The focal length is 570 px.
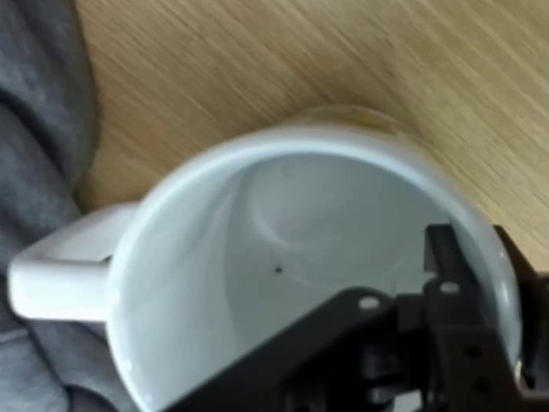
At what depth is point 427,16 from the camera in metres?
0.189

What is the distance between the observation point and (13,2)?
17.3cm

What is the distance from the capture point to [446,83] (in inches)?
7.67

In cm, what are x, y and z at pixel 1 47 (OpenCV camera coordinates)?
(-7.4, -4.4, 17.0)

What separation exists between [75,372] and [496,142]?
0.164 meters

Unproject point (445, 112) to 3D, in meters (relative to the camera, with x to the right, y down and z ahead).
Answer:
(0.061, -0.034, 0.198)

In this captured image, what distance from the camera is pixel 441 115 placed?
0.199 m

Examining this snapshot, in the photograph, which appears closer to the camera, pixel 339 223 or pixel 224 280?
pixel 224 280

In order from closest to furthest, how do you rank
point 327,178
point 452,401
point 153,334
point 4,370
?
point 452,401
point 153,334
point 4,370
point 327,178

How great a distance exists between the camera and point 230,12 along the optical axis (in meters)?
0.198

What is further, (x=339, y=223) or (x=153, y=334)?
(x=339, y=223)

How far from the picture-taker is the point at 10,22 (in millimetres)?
170

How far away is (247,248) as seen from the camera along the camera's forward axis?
205 mm

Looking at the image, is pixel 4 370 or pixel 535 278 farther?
pixel 4 370

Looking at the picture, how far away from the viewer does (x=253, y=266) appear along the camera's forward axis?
0.670 ft

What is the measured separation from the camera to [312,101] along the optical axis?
0.204 meters

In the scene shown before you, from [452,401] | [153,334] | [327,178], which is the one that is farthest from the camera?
[327,178]

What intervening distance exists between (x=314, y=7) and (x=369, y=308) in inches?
4.64

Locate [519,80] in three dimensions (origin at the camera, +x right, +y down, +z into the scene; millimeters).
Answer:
(86, -44, 190)

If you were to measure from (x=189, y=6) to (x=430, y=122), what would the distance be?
9.2 centimetres

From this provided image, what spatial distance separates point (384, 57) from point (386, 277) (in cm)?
8.4

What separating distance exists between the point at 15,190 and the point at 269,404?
0.430 ft
